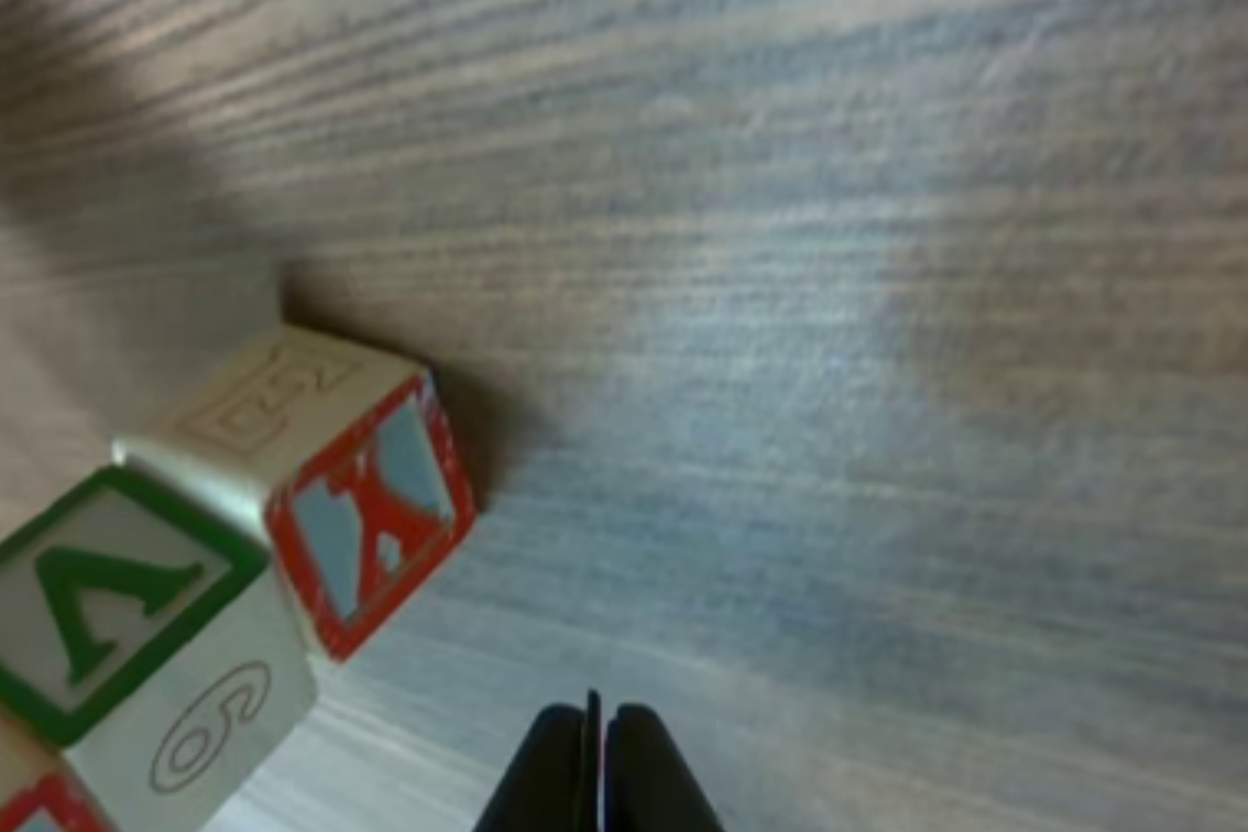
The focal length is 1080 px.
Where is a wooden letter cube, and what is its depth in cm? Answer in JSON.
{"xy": [117, 625], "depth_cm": 11.6}
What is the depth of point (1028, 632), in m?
0.105
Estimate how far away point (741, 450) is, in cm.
11.4
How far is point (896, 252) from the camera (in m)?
0.088
